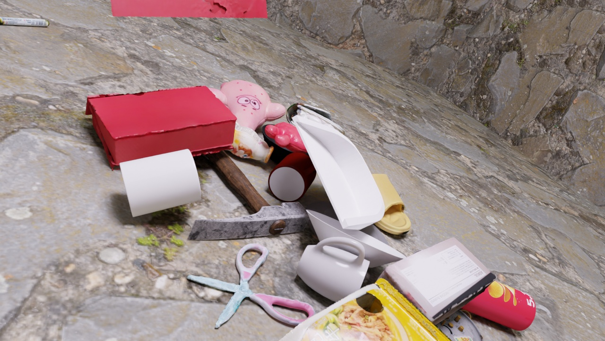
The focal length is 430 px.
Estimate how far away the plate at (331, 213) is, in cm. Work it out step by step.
Opposite edges: (304, 205), (387, 241)
True size ≈ 16.8 cm
Size in pixels = √((387 − 304)² + (241 − 205)²) = 90 px
Depth = focal length × true size / size in pixels = 430 × 16.8 / 90 = 80.3 cm
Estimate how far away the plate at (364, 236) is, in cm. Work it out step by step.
Opposite edges: (306, 209), (400, 259)
True size ≈ 17.0 cm
Size in pixels = √((400 − 306)² + (259 − 209)²) = 106 px
Depth = focal length × true size / size in pixels = 430 × 17.0 / 106 = 69.0 cm
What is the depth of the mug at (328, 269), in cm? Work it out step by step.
Opposite edges: (297, 267), (368, 267)
True size ≈ 10.0 cm
Size in pixels = 368 − 297 = 71 px
Depth = focal length × true size / size in pixels = 430 × 10.0 / 71 = 60.6 cm
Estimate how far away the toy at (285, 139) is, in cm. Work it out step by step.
Opposite edges: (264, 131), (306, 148)
True size ≈ 9.2 cm
Size in pixels = √((306 − 264)² + (148 − 131)²) = 45 px
Depth = focal length × true size / size in pixels = 430 × 9.2 / 45 = 87.9 cm
